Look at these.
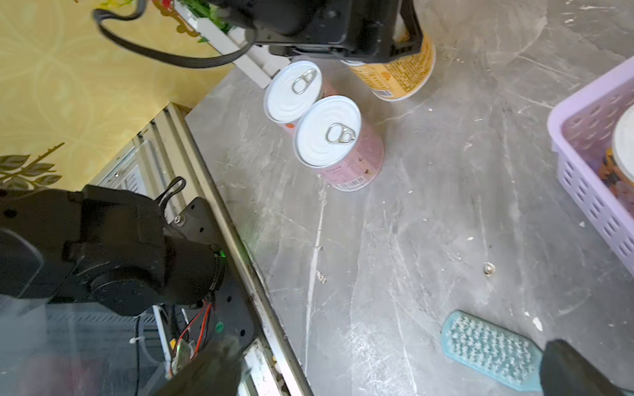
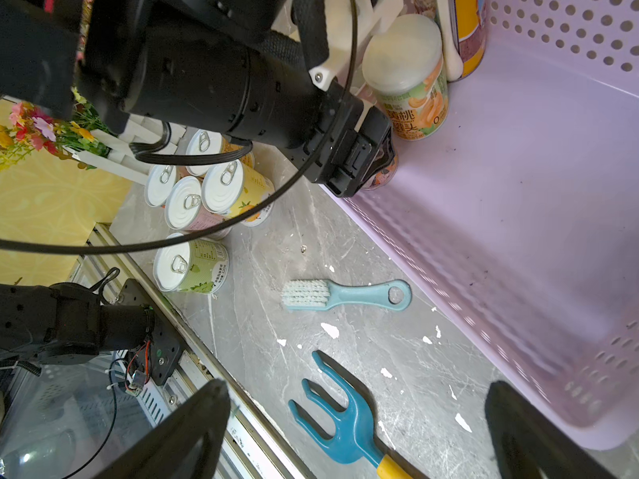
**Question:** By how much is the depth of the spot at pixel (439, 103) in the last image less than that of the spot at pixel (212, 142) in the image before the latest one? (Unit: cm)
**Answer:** 23.6 cm.

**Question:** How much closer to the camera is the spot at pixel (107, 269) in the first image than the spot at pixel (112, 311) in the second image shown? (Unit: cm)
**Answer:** 13.6 cm.

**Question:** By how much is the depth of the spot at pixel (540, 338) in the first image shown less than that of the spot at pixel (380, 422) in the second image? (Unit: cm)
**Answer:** 4.2 cm.

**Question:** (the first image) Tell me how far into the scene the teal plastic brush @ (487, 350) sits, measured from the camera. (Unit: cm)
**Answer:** Roughly 23.4 cm.

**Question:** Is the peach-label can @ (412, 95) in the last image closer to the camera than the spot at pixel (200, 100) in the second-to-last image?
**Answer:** Yes.

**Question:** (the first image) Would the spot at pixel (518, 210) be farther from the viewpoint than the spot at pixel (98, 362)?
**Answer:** No.

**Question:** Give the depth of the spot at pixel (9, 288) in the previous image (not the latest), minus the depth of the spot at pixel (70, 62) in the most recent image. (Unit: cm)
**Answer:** 15.1 cm.

